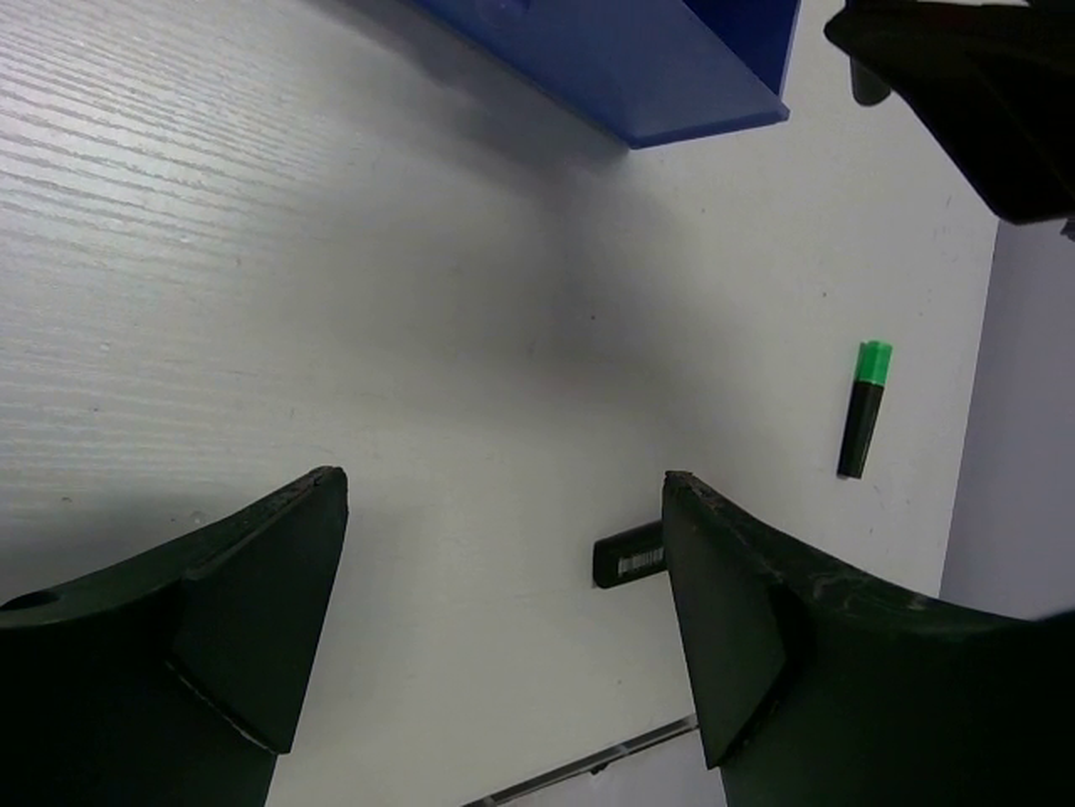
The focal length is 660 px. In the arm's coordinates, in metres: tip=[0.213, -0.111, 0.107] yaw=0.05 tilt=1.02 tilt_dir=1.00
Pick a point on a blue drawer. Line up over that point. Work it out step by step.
Blue drawer: at (622, 68)
Going straight down, the gripper lands at: (309, 433)
Offset right in the picture ≈ 0.103 m
Offset up in the picture ≈ 0.130 m
Picture right, in the arm's axes = (cos(yaw), sin(yaw)) = (cos(0.05), sin(0.05)) = (0.999, 0.050)
Picture up, in the arm's axes = (-sin(yaw), cos(yaw)) = (-0.050, 0.999)
Move = offset right × picture right + offset up × picture up = 0.103 × (0.999, 0.050) + 0.130 × (-0.050, 0.999) = (0.096, 0.135) m
New position = tip + move = (0.213, -0.111) + (0.096, 0.135) = (0.309, 0.024) m
Distance to move = √(0.096² + 0.135²) = 0.166 m
Already lined up (within 0.02 m)? 0.166 ≥ 0.02, so no
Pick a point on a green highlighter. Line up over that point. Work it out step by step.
Green highlighter: at (864, 411)
Going straight down, the gripper lands at: (309, 433)
Offset right in the picture ≈ 0.429 m
Offset up in the picture ≈ -0.026 m (measured in the arm's xy plane; from this camera angle, the point appears above the landing spot)
Picture right, in the arm's axes = (cos(yaw), sin(yaw)) = (cos(0.05), sin(0.05)) = (0.999, 0.050)
Picture up, in the arm's axes = (-sin(yaw), cos(yaw)) = (-0.050, 0.999)
Move = offset right × picture right + offset up × picture up = 0.429 × (0.999, 0.050) + (-0.026) × (-0.050, 0.999) = (0.430, -0.005) m
New position = tip + move = (0.213, -0.111) + (0.430, -0.005) = (0.643, -0.116) m
Distance to move = √(0.430² + (-0.005)²) = 0.430 m
Already lined up (within 0.02 m)? 0.430 ≥ 0.02, so no
